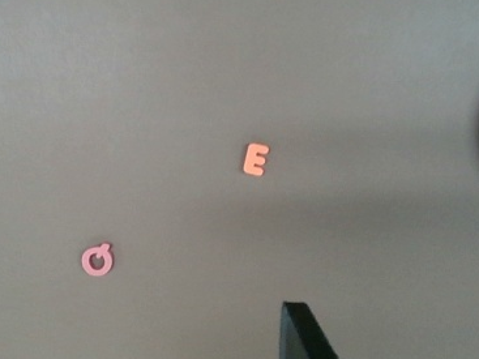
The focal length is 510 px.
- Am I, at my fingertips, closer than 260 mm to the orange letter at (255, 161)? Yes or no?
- No.
